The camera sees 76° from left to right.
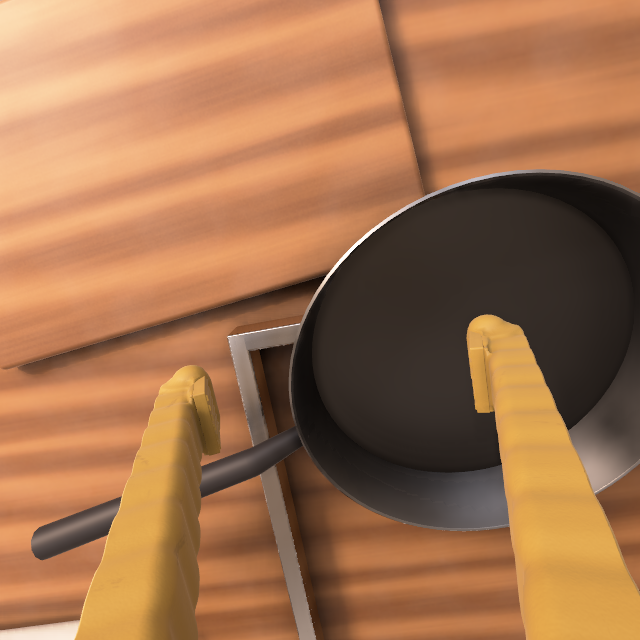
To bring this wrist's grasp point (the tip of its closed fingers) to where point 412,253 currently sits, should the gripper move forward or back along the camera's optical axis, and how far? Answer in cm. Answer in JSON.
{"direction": "forward", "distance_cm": 3.7}

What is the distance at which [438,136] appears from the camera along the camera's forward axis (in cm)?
29.6

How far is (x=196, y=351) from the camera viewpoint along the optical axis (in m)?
0.34

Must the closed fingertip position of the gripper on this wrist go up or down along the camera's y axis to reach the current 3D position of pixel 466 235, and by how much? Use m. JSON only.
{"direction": "up", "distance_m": 0.085}

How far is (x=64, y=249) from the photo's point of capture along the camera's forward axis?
0.31 meters

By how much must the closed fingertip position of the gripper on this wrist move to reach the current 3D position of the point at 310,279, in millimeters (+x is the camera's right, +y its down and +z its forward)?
(-18, -61, 78)

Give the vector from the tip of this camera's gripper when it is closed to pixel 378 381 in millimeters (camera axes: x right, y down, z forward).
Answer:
(33, 16, 77)

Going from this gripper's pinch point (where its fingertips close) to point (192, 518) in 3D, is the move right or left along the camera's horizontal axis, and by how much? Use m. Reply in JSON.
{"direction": "left", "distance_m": 0.051}

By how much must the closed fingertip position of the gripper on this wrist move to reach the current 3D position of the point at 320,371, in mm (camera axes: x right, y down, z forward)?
(-11, 8, 73)

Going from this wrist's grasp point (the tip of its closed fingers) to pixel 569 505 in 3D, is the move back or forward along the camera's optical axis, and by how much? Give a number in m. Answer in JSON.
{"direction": "back", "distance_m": 0.146}

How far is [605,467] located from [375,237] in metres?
0.24

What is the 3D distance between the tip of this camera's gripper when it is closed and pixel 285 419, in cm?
13.2

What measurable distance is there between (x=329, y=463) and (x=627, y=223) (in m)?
0.24

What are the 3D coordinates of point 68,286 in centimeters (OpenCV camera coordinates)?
(-19.2, -2.6, 31.2)

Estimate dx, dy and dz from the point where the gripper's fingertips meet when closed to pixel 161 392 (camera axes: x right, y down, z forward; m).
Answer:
(-0.094, 0.007, -0.019)

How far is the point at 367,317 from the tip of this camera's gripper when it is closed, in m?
0.07

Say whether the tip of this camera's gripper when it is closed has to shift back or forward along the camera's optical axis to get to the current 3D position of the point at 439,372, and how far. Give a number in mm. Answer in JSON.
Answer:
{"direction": "forward", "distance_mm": 74}

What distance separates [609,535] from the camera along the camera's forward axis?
0.08 metres

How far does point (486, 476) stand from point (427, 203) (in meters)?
0.23

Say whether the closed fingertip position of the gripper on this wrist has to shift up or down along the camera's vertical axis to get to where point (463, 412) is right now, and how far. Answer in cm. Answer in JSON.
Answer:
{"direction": "down", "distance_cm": 4.2}
